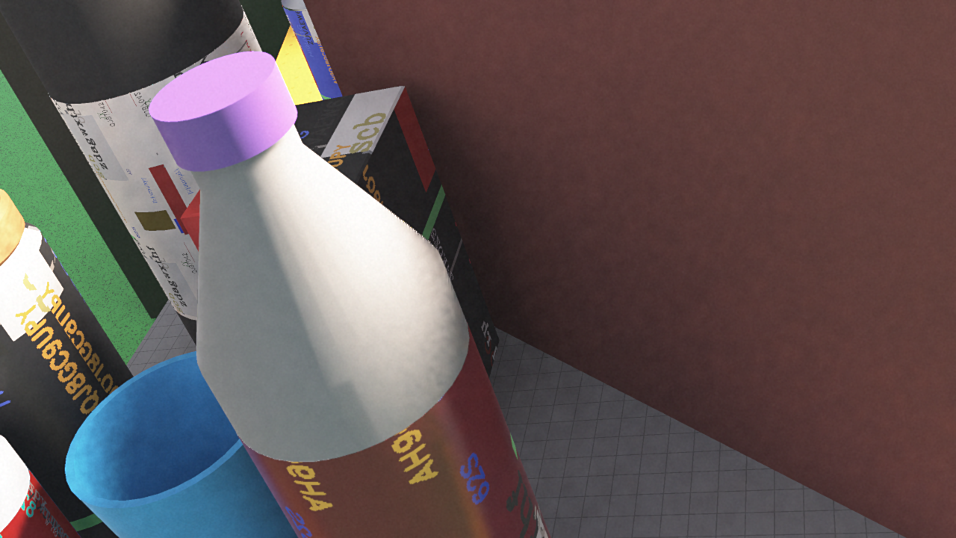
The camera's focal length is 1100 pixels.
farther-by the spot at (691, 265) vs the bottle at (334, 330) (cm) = 10
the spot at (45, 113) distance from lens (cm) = 211
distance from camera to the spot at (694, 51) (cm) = 29
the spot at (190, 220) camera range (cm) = 38
